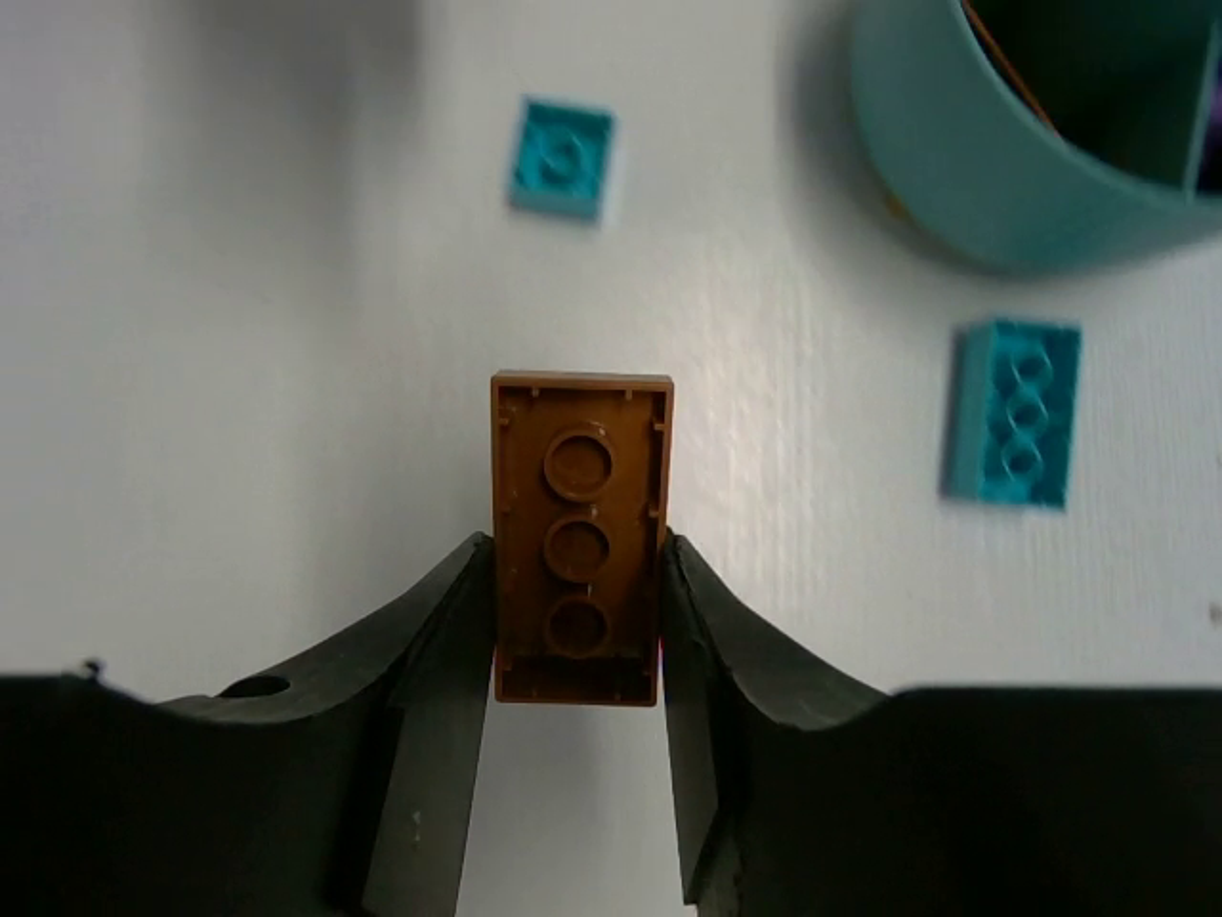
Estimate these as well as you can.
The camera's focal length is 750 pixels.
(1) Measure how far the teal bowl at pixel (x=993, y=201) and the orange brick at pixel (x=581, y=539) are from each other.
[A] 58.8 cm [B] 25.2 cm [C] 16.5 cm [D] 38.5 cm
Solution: C
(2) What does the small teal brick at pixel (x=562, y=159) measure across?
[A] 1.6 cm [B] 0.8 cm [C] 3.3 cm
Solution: C
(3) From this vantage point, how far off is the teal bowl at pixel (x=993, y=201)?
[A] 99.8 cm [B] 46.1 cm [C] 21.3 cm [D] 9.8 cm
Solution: C
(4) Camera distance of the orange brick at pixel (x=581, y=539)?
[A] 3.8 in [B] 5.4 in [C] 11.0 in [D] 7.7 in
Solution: B
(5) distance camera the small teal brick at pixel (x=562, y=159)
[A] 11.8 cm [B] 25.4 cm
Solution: B
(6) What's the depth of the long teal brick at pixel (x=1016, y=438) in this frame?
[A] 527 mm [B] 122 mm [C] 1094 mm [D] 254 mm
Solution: D
